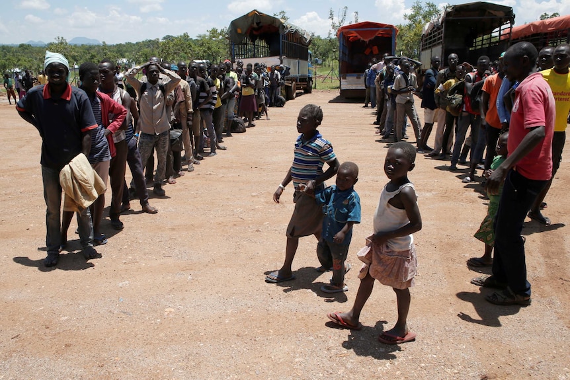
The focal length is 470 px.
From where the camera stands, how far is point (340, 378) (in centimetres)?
280

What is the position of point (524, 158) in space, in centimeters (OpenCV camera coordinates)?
(172, -23, 339)

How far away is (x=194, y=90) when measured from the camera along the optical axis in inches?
340

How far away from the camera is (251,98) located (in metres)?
13.9

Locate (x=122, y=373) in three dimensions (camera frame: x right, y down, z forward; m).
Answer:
(-0.99, 1.12, 2.86)

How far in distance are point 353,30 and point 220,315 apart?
63.7 feet

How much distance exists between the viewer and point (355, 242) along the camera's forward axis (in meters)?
5.00

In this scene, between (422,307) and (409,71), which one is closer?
(422,307)

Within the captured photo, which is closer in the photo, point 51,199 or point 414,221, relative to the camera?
point 414,221

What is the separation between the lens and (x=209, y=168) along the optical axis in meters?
8.63

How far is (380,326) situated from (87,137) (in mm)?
3058

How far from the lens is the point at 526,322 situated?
3441 millimetres

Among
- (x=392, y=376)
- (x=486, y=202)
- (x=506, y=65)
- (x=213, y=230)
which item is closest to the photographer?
(x=392, y=376)

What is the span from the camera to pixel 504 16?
1585 centimetres

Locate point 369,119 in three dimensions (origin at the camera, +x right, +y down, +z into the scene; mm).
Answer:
(2803, -2312, 15570)

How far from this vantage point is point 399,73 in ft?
33.3

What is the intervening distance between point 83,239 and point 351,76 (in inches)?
728

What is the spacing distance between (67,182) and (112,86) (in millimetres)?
1710

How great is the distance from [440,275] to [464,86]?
4843 mm

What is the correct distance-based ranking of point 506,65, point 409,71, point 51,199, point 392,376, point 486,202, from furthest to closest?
point 409,71
point 486,202
point 51,199
point 506,65
point 392,376

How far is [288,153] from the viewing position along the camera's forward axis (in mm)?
9930

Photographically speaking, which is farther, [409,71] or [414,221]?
[409,71]

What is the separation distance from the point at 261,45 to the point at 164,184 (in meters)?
16.8
